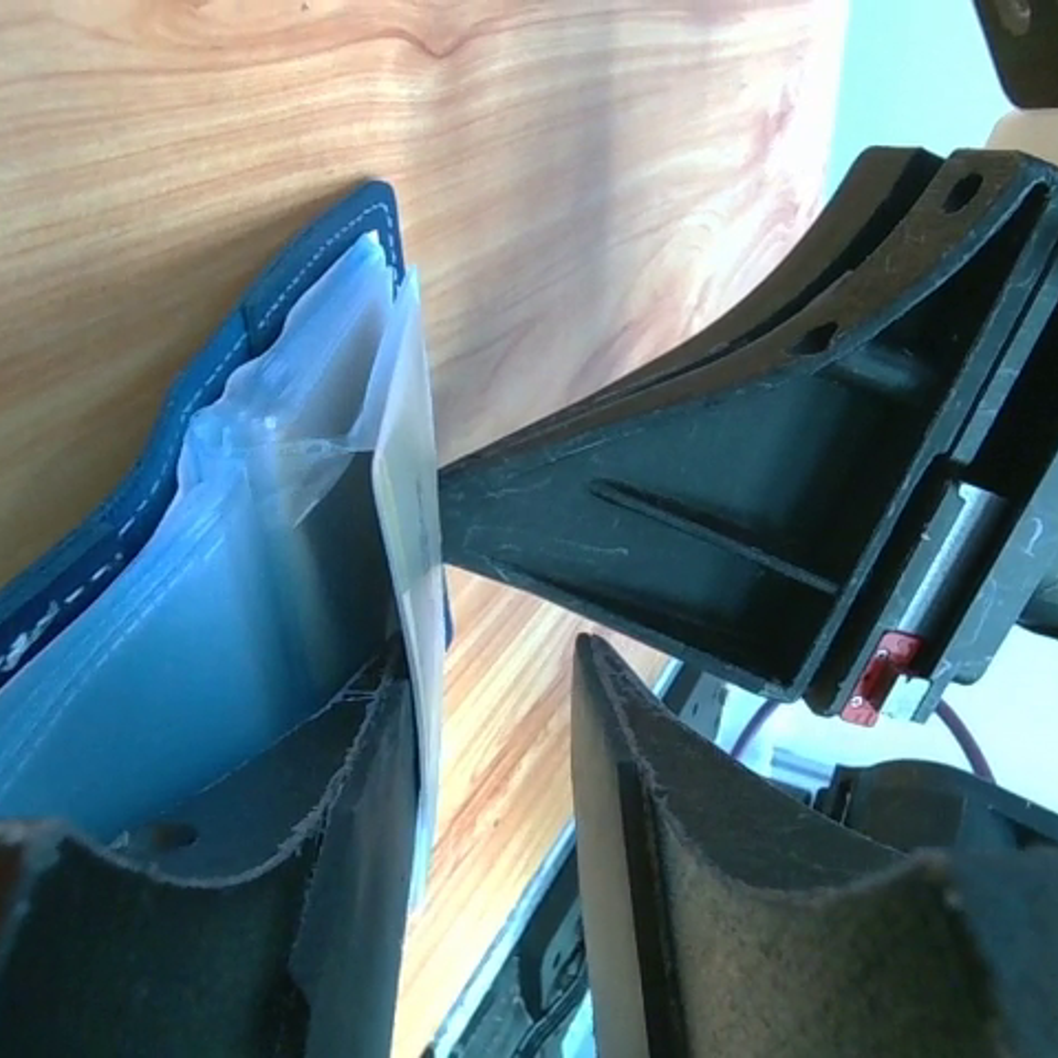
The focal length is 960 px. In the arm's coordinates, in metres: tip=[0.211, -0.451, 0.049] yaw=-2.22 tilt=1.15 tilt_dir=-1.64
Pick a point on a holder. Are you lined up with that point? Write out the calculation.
Holder: pixel (104, 574)
Spot straight below the gripper: (293, 596)
Offset right in the picture: about -0.045 m
Offset up in the picture: about 0.023 m
Picture right, in the arm's axes = (cos(yaw), sin(yaw)) = (cos(-2.22), sin(-2.22)) = (-0.605, -0.797)
Picture up, in the arm's axes = (-sin(yaw), cos(yaw)) = (0.797, -0.605)
Move = offset right * picture right + offset up * picture up = -0.045 * (-0.605, -0.797) + 0.023 * (0.797, -0.605) = (0.046, 0.022) m
New position = tip + move = (0.211, -0.451) + (0.046, 0.022) = (0.257, -0.429) m
Length of the move = sqrt(0.046^2 + 0.022^2) = 0.051 m
Lined up (within 0.02 m)? 0.051 >= 0.02, so no
